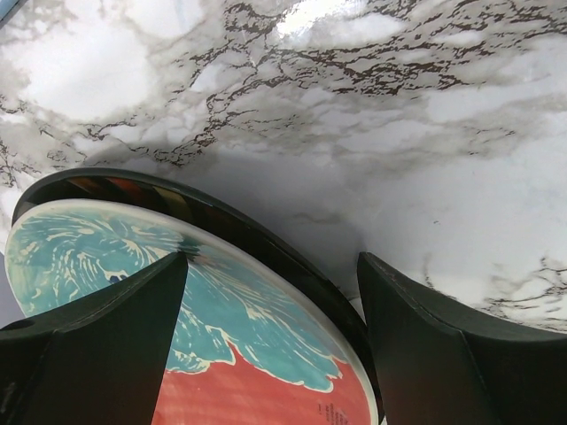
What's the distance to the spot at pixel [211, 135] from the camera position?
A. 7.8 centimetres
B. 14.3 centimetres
B. 14.3 centimetres
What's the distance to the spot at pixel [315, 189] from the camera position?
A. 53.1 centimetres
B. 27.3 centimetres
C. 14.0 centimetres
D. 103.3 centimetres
C. 14.0 centimetres
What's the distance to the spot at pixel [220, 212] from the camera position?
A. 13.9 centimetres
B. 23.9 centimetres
A. 13.9 centimetres
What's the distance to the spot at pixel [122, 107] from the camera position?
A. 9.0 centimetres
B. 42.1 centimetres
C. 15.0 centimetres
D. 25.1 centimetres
C. 15.0 centimetres
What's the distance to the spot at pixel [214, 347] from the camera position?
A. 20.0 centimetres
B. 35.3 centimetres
A. 20.0 centimetres
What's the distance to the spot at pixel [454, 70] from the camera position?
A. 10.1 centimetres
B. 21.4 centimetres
A. 10.1 centimetres
